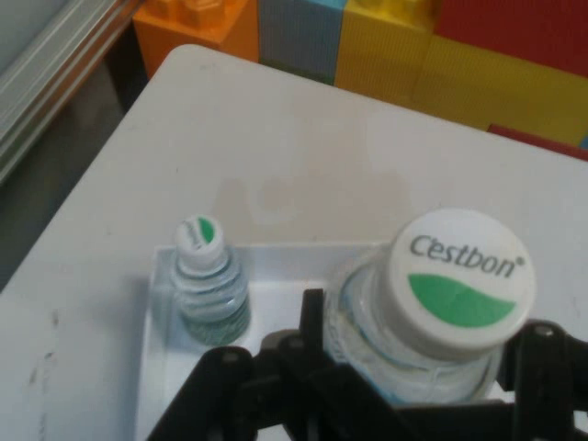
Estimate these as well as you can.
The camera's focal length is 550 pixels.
Report the depth value at the spot at pixel (154, 410). (in millimetres) Leave out the unit. -> 464
How far is the spot at pixel (544, 125) from the spot at pixel (177, 73) (millimetres)? Leave out the unit. -> 607
I want to know how far the spot at pixel (544, 125) is from the camera. (in millimetres) Leave out the unit. -> 931
Is the spot at pixel (139, 324) located more distant from the camera compared to the spot at pixel (177, 73)? Yes or no? -> No
What depth would a depth sensor at the camera report for the spot at pixel (313, 117) (millimetres)? Leave out the unit. -> 676
When you look at this photo, can you tell me which of the two, the spot at pixel (21, 228) or the spot at pixel (299, 141), is positioned farther away from the camera that took it? -> spot at pixel (21, 228)
Distance of the spot at pixel (139, 324) relative to the spot at pixel (21, 228) (millimetres)? Leave out the unit. -> 470
